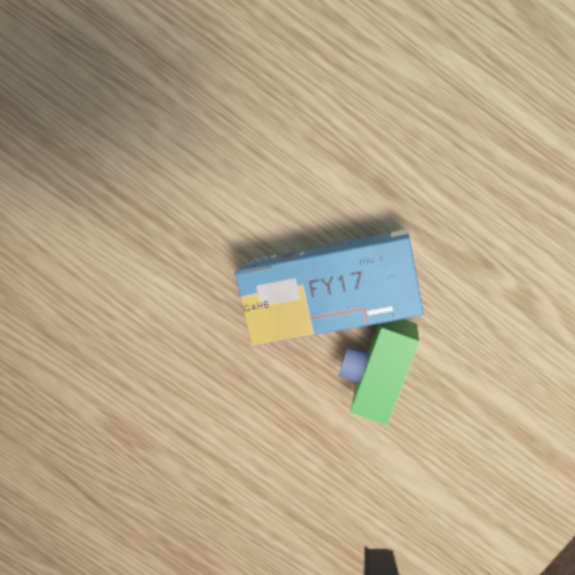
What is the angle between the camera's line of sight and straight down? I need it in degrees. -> About 14°
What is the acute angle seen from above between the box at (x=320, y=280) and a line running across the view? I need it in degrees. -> About 12°
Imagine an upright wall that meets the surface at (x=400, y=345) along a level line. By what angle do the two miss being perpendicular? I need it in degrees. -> About 1°
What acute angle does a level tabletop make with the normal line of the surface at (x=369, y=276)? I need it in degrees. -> About 90°
